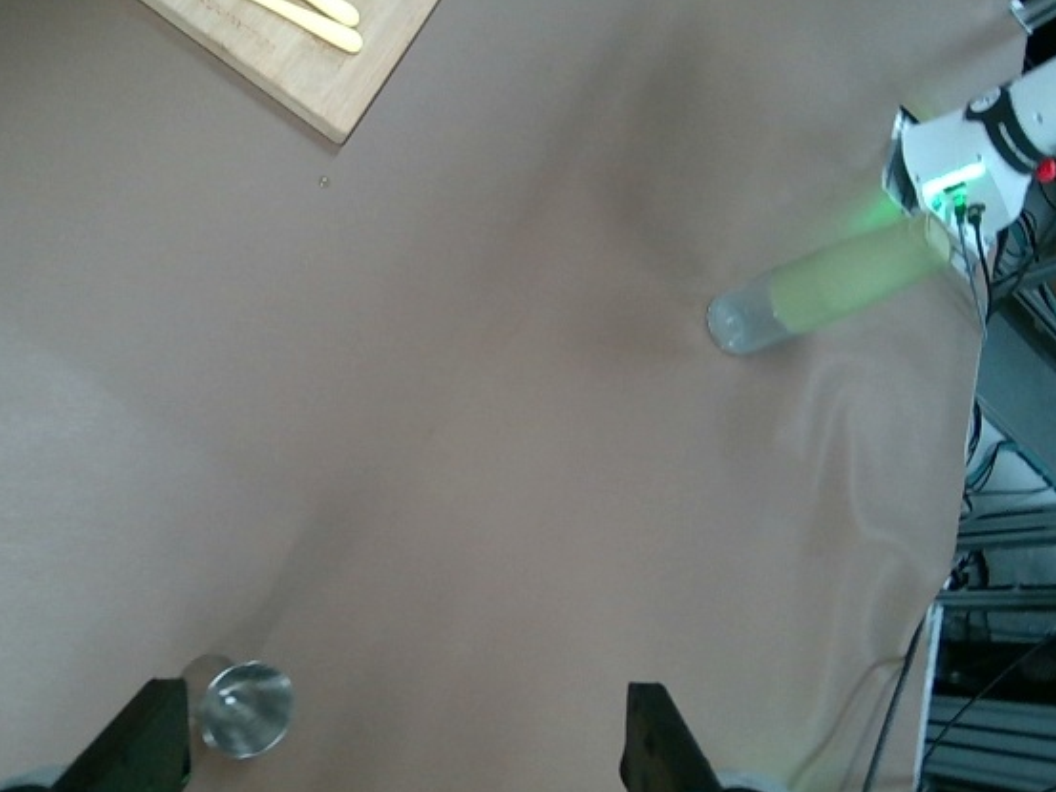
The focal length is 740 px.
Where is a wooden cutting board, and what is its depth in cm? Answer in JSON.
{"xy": [394, 44], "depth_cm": 66.1}
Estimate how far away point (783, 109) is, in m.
0.965
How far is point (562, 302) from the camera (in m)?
0.708
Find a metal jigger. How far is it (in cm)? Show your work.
Position in the image: (241, 705)
Opposite edges: (207, 689), (287, 730)
Size in pixels = sqrt((287 - 207)^2 + (730 - 689)^2) = 90 px
Actual size: about 4.8 cm
Distance = focal length * actual size / size in pixels = 740 * 4.8 / 90 = 39.5 cm
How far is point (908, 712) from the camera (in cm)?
80.9
